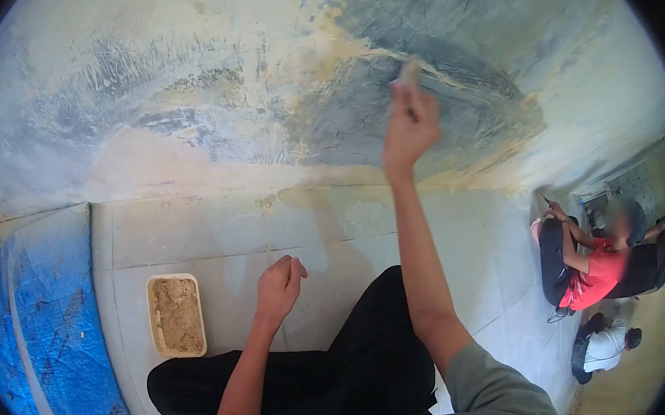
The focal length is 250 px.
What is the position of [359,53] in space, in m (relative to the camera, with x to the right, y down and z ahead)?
(0.036, -0.197, 0.267)

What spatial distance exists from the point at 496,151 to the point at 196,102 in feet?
2.463

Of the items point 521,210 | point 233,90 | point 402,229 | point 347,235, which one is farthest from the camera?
point 521,210

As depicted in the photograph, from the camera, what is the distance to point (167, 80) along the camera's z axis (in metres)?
0.224

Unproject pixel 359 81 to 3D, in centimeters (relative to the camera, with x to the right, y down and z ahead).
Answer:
(4.1, -18.2, 31.9)

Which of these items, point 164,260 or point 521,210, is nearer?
point 164,260

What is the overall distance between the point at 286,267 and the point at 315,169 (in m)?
0.244

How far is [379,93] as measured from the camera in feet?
1.139

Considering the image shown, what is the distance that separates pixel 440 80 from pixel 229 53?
30.4cm

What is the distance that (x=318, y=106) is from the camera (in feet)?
1.168

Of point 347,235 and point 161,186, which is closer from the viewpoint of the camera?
point 161,186

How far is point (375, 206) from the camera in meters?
0.687

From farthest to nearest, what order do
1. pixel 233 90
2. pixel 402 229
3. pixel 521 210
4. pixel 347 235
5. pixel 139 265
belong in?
pixel 521 210 → pixel 347 235 → pixel 139 265 → pixel 402 229 → pixel 233 90

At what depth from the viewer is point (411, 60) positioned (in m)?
0.275

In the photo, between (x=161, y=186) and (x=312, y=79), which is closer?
(x=312, y=79)

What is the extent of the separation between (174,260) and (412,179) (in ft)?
1.657

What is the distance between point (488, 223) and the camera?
0.836 meters

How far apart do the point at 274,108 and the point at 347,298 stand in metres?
0.444

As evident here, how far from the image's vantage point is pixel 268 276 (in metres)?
0.405

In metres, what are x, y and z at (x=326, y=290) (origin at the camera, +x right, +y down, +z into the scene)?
(-0.013, 0.192, 0.549)

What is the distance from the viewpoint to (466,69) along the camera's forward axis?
29.8cm

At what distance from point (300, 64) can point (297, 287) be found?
13.63 inches

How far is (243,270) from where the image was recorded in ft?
1.681
